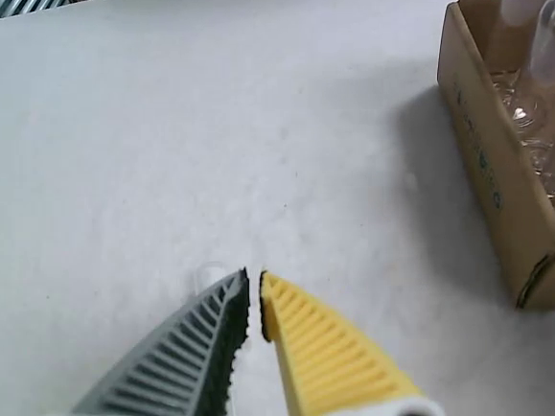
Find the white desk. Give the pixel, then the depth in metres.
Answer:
[209, 144], 0.260 metres

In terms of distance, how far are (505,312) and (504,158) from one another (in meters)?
0.062

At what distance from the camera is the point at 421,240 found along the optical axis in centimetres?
20.0

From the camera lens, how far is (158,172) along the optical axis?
0.253 m

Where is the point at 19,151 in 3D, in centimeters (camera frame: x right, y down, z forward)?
(-16.7, -3.6, 28.0)

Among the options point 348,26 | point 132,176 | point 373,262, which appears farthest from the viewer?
point 348,26

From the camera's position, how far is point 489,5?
22.1 centimetres

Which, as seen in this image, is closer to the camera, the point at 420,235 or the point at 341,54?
the point at 420,235

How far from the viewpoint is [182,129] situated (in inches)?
10.68

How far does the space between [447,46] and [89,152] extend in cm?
21.9

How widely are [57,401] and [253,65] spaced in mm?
228

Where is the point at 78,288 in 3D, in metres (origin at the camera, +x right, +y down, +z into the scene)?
(-0.098, 0.040, 0.214)

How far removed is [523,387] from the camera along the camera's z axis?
158 millimetres

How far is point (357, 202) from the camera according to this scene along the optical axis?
0.218m

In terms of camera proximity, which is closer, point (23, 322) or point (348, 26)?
point (23, 322)

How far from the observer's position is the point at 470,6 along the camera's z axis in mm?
223

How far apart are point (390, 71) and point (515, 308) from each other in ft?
0.536

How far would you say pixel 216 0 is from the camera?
1.187 ft
